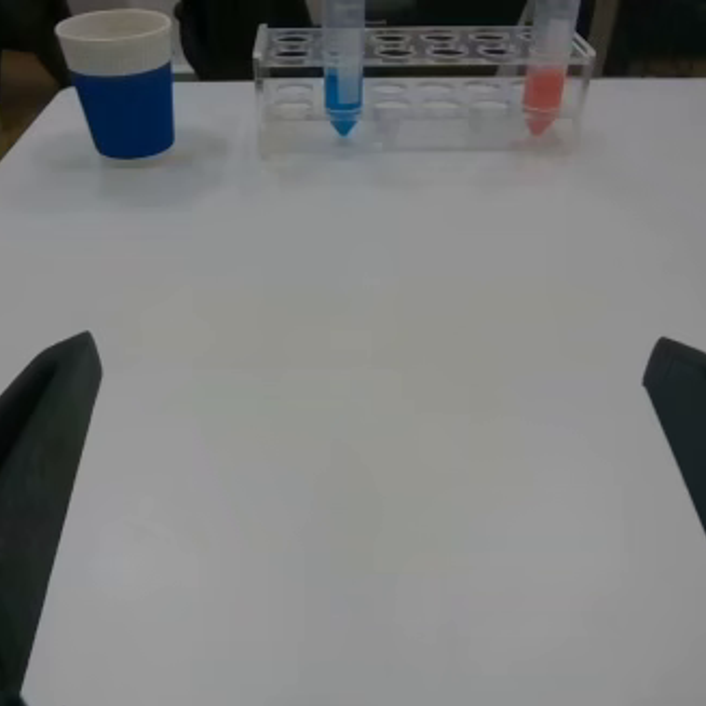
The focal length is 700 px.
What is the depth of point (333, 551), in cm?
26.3
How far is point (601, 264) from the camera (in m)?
0.41
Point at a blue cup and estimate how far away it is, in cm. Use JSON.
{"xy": [117, 42], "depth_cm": 44.3}
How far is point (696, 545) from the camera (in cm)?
26.2
